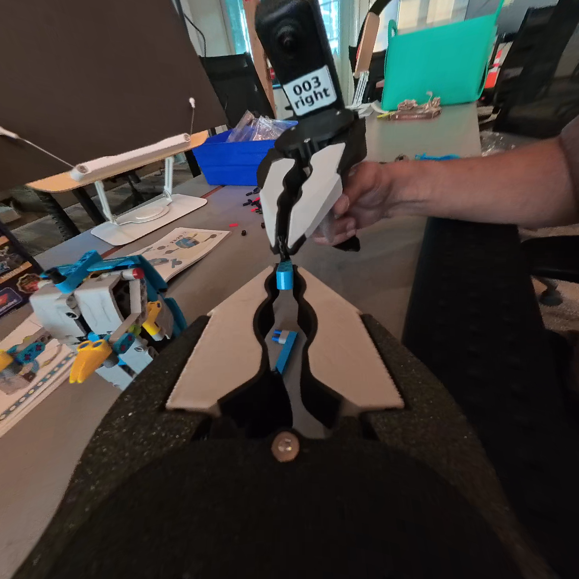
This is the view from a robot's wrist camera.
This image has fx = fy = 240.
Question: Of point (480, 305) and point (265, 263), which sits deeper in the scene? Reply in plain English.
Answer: Out of point (480, 305) and point (265, 263), the one further from the camera is point (265, 263).

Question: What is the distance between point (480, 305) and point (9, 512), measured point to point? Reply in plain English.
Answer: Straight-line distance, point (480, 305) to point (9, 512): 39.1 centimeters.

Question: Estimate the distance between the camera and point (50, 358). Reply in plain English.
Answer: As far as I can tell, point (50, 358) is 25.7 centimeters from the camera.

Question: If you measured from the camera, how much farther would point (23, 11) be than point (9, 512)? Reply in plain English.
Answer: How much farther point (23, 11) is than point (9, 512) from the camera: 16.7 centimeters.

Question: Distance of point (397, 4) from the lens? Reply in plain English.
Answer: The picture puts point (397, 4) at a depth of 454.6 centimeters.

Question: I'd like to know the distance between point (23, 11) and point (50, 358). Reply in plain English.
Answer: As the crow flies, point (23, 11) to point (50, 358) is 47.5 centimeters.

